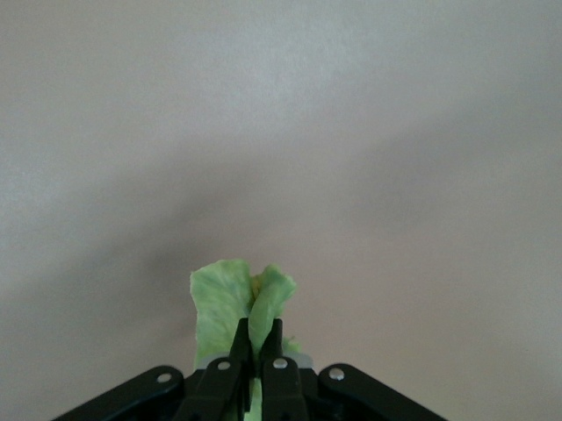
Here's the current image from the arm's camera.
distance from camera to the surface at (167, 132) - 32.5 centimetres.
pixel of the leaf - (233, 299)
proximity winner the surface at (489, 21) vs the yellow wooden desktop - Not visible.
